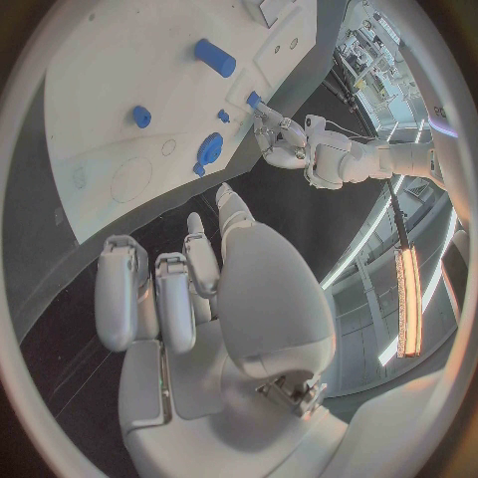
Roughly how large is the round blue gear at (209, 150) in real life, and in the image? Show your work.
Physical size: about 5.8 cm
Edge pixels: (200, 163), (220, 136)
Apparent size = sqrt((220 - 200)^2 + (163 - 136)^2) = 34 px
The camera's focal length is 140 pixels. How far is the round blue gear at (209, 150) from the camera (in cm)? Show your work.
Distance from the camera = focal length * physical size / apparent size = 140 * 5.8 / 34 = 23.9 cm
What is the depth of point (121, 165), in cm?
11.6
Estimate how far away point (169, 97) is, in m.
0.102
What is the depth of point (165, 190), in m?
0.236
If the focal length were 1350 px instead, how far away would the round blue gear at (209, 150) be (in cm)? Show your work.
Distance from the camera = focal length * physical size / apparent size = 1350 * 5.8 / 34 = 230.3 cm
